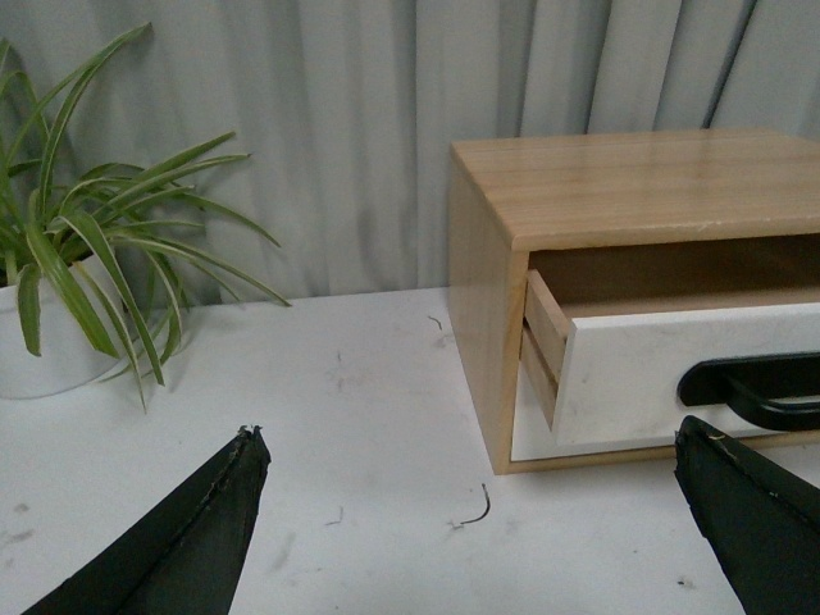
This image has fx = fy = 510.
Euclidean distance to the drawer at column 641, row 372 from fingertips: 19.3 cm
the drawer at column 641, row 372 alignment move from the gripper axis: right by 11.0 cm; down by 8.6 cm
